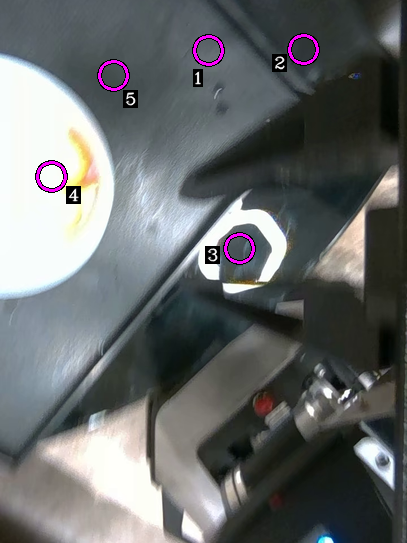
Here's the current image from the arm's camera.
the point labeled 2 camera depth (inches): 10.1
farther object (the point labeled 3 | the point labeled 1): point labeled 3
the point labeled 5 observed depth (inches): 9.2
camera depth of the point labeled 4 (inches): 9.0
